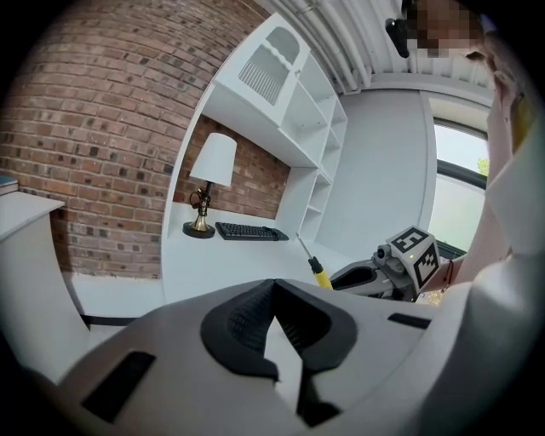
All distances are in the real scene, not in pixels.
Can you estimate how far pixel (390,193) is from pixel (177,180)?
roughly 148 cm
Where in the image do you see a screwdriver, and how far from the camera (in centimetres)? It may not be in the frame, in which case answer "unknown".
(318,271), 17 cm
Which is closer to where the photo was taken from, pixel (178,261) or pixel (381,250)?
pixel (381,250)
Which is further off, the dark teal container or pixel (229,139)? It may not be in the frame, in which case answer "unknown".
unknown
